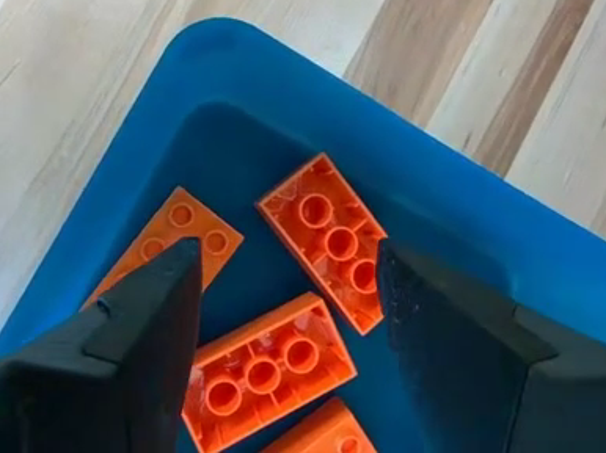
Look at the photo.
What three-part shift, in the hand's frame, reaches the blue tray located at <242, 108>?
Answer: 14 mm left, 10 mm up, 107 mm forward.
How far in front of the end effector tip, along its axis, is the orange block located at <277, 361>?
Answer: 64 mm.
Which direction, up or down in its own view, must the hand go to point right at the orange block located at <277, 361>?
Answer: Down.
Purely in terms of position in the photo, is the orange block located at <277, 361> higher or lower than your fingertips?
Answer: Lower.
